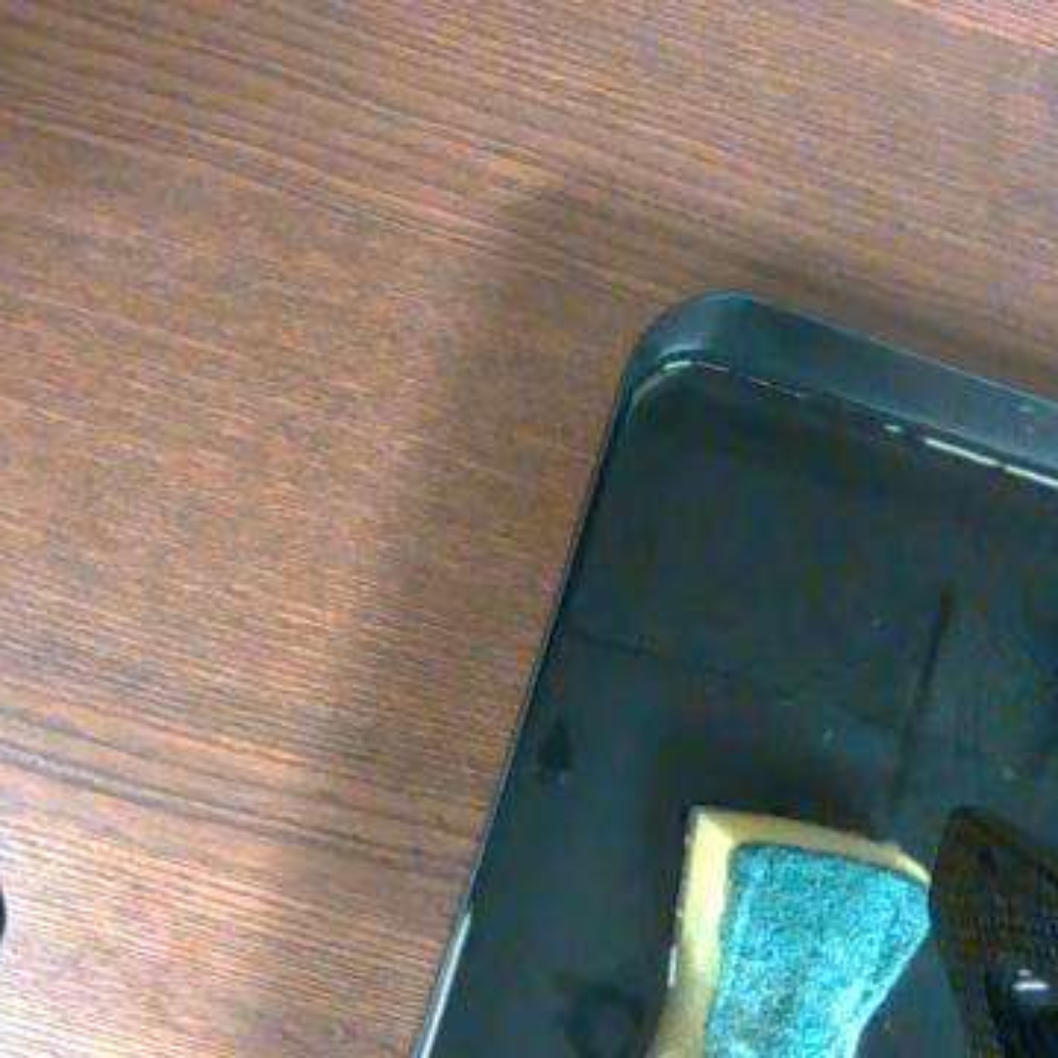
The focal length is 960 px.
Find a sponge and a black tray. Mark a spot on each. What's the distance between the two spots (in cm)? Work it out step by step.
Sponge: pixel (794, 941), depth ≈ 21.8 cm
Black tray: pixel (486, 985), depth ≈ 24.5 cm
Gap across the image ≈ 7.4 cm
Depth gap = 24.5 - 21.8 = 2.7 cm
Distance = √(gap across the image² + depth gap²) = √(7.4² + 2.7²) = 7.9 cm
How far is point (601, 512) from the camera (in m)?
0.25
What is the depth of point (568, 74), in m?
0.26
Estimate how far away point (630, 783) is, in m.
0.25
